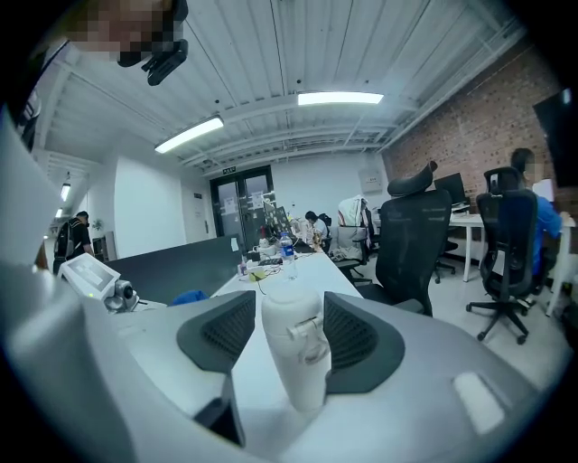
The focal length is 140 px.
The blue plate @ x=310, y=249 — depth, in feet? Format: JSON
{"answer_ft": null}
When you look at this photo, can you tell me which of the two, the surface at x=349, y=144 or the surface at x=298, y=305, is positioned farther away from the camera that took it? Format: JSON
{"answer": "surface at x=349, y=144"}
